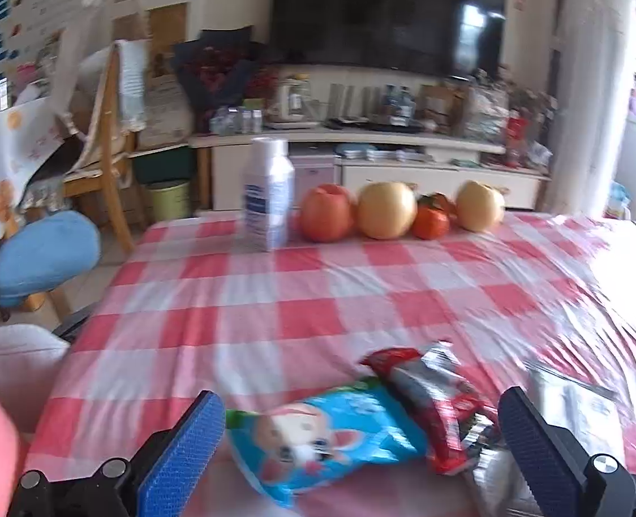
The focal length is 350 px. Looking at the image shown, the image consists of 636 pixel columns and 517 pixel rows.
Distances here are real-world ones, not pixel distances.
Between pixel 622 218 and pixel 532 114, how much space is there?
938mm

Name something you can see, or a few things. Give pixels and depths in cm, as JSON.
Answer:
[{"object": "blue snack packet", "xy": [325, 440], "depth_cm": 16.7}, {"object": "checked tablecloth", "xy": [305, 285], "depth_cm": 36.3}]

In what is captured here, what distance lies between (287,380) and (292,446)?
0.088 meters

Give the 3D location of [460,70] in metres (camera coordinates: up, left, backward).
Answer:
(1.022, -0.709, -1.542)

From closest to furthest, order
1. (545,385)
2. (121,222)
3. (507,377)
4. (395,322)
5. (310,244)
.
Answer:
(545,385)
(507,377)
(395,322)
(310,244)
(121,222)

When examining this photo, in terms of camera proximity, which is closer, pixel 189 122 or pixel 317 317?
pixel 317 317

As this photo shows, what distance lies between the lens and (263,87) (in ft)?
4.808

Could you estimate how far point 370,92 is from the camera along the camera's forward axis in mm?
1623

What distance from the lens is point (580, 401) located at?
180 mm

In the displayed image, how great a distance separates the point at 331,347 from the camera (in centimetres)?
28.1

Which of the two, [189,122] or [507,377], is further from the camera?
[189,122]

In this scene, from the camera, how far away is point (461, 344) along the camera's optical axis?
28.0cm

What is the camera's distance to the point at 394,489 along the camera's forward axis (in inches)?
6.54

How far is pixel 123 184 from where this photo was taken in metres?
1.345

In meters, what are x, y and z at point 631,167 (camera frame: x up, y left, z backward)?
(0.728, -2.112, -1.624)

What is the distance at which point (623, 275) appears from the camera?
39.7 cm

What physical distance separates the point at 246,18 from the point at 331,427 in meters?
1.759

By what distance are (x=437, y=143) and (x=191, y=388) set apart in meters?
1.538
